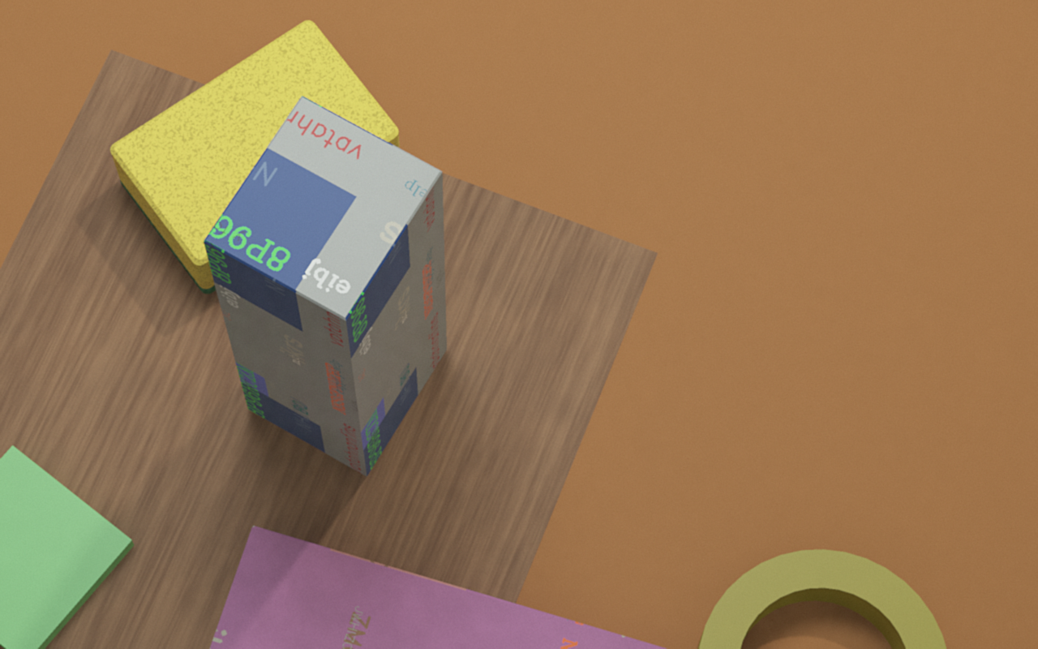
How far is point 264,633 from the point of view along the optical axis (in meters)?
1.091

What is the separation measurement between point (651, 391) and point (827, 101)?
17.3cm

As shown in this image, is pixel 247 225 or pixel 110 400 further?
pixel 110 400

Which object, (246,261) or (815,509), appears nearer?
(246,261)

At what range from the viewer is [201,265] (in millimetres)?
1129

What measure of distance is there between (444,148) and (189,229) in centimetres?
13.6

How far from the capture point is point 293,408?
109.7 centimetres

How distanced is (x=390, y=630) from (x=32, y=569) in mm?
163

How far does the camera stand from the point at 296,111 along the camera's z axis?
970mm

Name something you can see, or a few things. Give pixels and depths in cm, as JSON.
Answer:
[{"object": "box", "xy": [333, 283], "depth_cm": 94.5}]

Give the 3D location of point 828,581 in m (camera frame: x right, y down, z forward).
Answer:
(0.137, 0.114, 1.097)

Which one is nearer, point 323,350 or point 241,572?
point 323,350

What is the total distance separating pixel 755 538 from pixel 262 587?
22.4 cm

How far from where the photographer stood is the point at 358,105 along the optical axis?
1155 millimetres

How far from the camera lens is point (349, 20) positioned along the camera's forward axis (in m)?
1.215

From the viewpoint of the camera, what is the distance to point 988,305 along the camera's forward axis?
46.03 inches

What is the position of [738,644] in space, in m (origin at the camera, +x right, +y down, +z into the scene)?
(0.096, 0.140, 1.086)

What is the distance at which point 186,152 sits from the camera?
3.757ft
